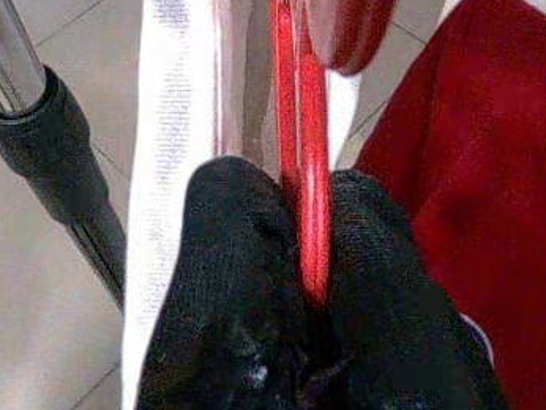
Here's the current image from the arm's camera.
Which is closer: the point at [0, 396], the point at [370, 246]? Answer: the point at [370, 246]
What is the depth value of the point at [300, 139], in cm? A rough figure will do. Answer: 8 cm
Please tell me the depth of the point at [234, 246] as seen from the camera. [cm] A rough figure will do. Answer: 7 cm
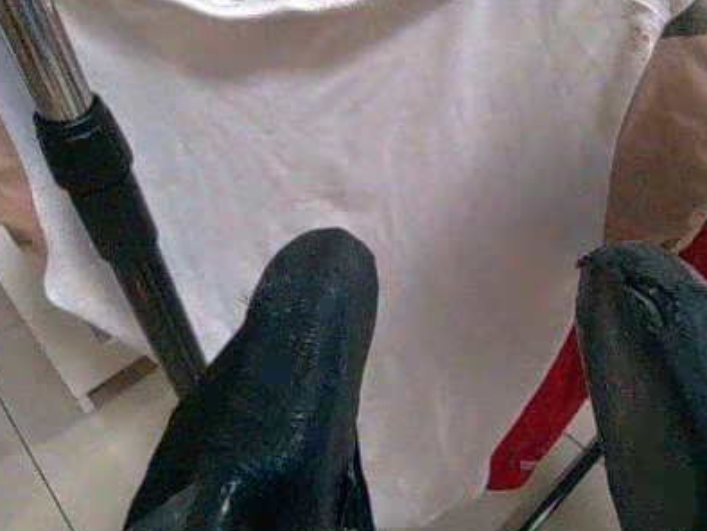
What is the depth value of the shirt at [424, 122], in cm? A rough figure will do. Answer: 35 cm
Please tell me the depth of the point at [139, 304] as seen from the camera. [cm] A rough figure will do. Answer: 35 cm
